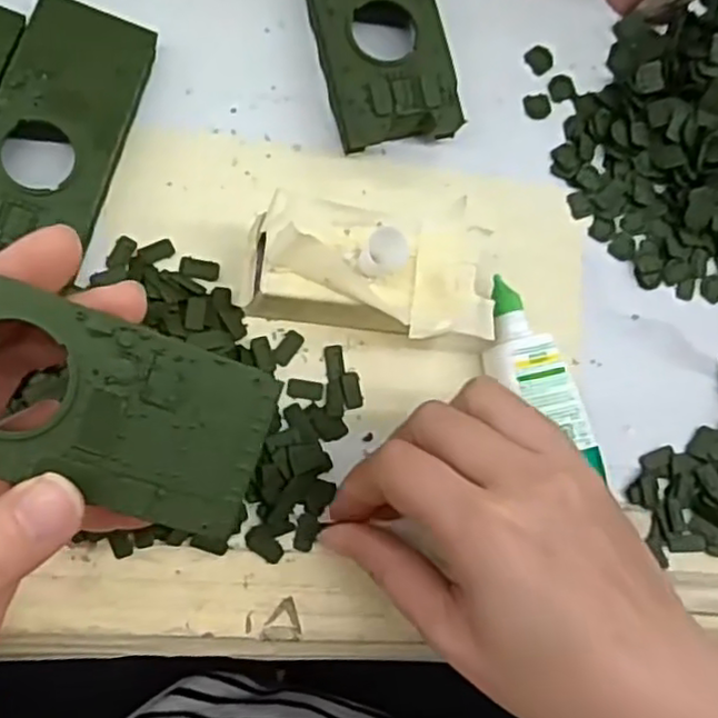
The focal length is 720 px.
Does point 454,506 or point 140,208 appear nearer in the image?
point 454,506

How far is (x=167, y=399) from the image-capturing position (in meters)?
0.173

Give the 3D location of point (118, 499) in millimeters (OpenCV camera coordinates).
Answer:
(-60, 35, 170)

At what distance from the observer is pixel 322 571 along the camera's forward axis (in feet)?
0.902

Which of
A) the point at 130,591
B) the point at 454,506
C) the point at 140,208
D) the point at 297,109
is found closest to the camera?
the point at 454,506

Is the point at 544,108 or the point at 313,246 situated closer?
the point at 313,246

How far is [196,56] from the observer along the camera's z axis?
298mm

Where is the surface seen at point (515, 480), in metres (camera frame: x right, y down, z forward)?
(0.045, 0.038, 0.227)

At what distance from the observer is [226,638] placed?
0.258 meters

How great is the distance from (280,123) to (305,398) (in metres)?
0.111

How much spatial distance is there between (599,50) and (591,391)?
0.148m

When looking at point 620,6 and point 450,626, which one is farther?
point 620,6

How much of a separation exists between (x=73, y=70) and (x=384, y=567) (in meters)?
0.210

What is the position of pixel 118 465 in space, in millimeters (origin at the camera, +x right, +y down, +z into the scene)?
(-60, 26, 169)

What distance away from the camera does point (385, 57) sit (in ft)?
0.985

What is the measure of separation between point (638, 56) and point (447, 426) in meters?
0.203

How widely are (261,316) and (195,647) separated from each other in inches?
5.15

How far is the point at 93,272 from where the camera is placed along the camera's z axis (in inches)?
10.52

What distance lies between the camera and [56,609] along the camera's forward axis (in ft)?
0.789

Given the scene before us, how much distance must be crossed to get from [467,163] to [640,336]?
0.337 ft

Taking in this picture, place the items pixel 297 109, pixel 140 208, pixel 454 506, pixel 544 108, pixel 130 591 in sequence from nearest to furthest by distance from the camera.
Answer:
pixel 454 506 < pixel 130 591 < pixel 140 208 < pixel 297 109 < pixel 544 108

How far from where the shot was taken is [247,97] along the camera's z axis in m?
0.301

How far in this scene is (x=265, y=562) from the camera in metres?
0.267
